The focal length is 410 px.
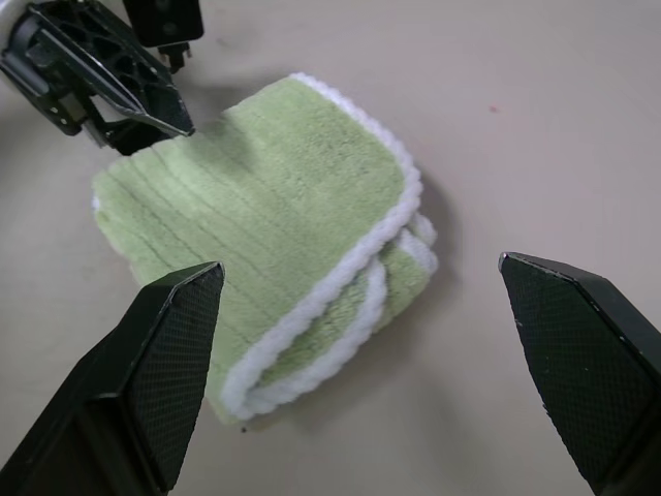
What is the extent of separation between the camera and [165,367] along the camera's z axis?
68 millimetres

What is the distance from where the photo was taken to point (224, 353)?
0.166 m

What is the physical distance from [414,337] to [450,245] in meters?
0.053

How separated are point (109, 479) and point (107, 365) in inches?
0.65

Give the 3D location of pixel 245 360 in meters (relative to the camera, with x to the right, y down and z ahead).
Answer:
(-0.032, 0.045, 0.164)

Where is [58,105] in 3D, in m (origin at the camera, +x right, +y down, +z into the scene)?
(-0.119, -0.063, 0.180)

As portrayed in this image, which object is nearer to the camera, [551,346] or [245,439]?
[551,346]

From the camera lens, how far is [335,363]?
162 mm

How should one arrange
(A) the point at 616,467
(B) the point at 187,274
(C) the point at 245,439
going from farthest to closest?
(C) the point at 245,439, (B) the point at 187,274, (A) the point at 616,467

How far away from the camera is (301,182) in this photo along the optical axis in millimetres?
204

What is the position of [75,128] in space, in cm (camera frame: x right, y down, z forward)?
(-12.0, -5.7, 19.4)

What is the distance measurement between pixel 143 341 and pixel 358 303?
0.385 feet

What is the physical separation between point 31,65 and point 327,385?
180 mm

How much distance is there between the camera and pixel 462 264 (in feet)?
0.630

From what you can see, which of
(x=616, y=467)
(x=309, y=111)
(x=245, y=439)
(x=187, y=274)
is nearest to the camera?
(x=616, y=467)

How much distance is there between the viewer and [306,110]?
0.220 m

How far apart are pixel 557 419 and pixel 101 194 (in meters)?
0.203

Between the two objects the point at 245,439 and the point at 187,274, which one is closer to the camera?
the point at 187,274

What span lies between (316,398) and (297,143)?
4.92 inches

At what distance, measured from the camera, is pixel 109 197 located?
196 mm

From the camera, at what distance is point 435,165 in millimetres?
232

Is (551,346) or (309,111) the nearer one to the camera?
(551,346)

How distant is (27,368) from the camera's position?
0.173 m
